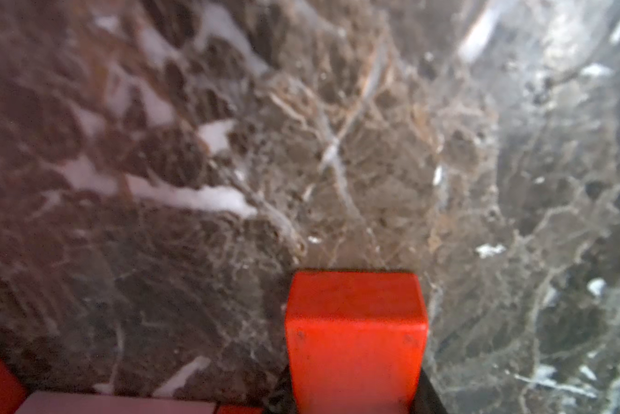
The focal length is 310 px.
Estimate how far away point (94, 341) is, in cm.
9.0
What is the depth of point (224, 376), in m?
0.10
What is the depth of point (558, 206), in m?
0.07
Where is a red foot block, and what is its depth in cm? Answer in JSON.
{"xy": [357, 327], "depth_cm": 6.2}
